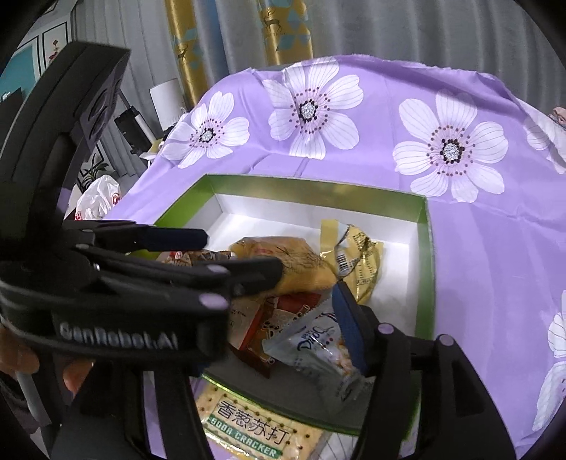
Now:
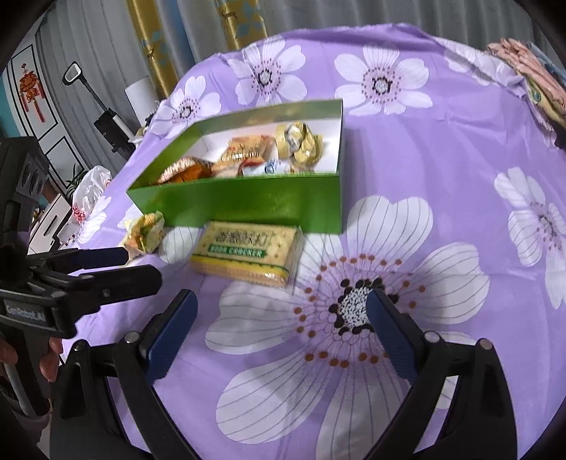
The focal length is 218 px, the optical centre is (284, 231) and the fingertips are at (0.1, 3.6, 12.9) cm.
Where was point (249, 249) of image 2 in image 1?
[260, 443]
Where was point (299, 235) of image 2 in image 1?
[325, 435]
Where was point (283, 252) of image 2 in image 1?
[303, 455]
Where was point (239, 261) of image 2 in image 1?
[246, 452]
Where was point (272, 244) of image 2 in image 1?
[290, 444]
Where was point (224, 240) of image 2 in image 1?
[228, 416]
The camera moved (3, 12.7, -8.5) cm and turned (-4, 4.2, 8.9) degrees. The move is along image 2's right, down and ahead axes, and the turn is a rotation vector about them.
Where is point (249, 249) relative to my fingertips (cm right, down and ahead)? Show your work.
In image 1: (260, 443)
Lens distortion: too large to triangulate
Depth ≈ 19.1 cm
Right of the camera = (x − centre x) × depth / focal length = (249 − 284) × 19.1 / 218 = -3.1 cm
Down from the camera = (y − centre y) × depth / focal length = (249 − 231) × 19.1 / 218 = 1.6 cm
From the fingertips = (right, down, depth) − fingertips = (-3.1, 1.6, 19.1) − (0.1, 3.6, 12.9) = (-3.2, -2.0, 6.2) cm
Between the fingers? no
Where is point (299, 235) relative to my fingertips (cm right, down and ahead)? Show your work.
In image 1: (325, 435)
Lens distortion: too large to triangulate
Depth ≈ 20.0 cm
Right of the camera = (x − centre x) × depth / focal length = (299 − 284) × 20.0 / 218 = 1.4 cm
Down from the camera = (y − centre y) × depth / focal length = (235 − 231) × 20.0 / 218 = 0.4 cm
From the fingertips = (right, down, depth) − fingertips = (1.4, 0.4, 20.0) − (0.1, 3.6, 12.9) = (1.3, -3.2, 7.1) cm
Between the fingers? no
